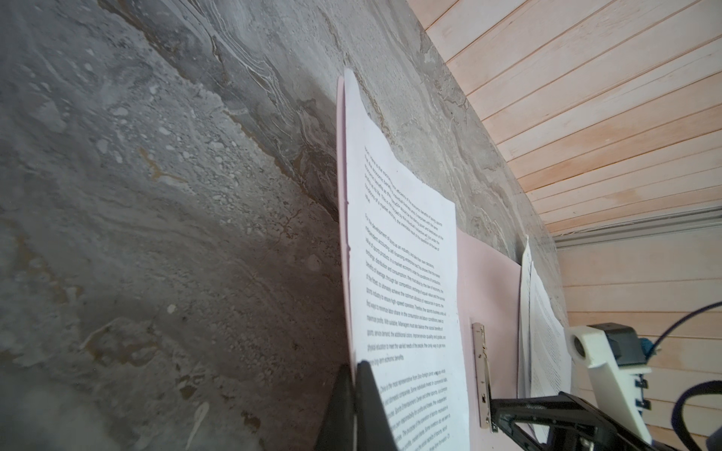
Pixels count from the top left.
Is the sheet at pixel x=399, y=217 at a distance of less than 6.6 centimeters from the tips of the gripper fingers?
No
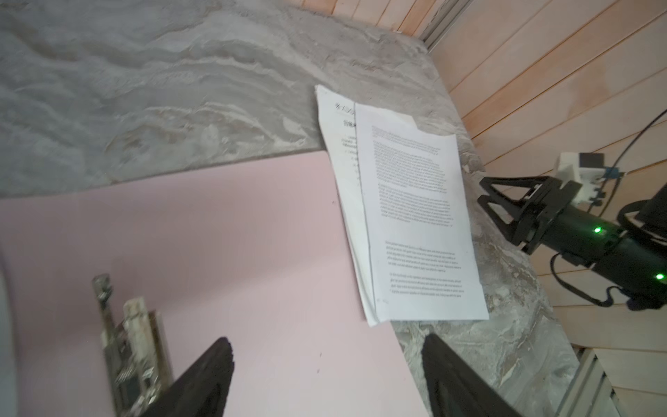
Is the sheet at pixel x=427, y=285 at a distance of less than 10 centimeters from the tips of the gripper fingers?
No
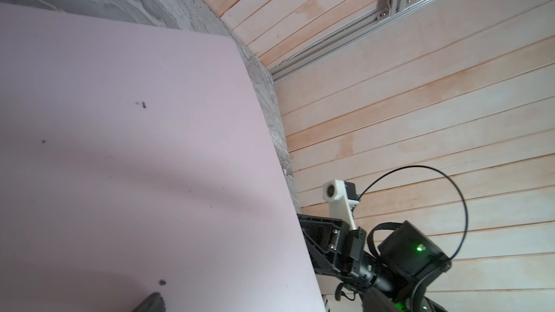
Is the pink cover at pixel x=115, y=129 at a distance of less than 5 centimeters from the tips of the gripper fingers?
No
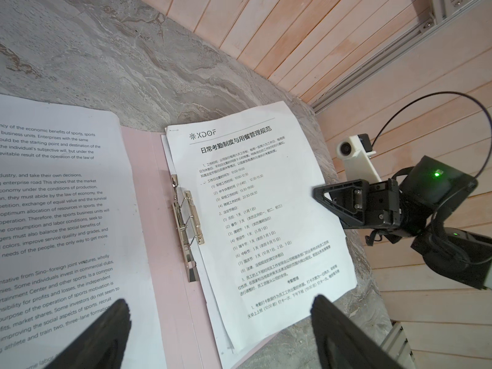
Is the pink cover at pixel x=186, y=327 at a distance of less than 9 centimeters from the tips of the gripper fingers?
No
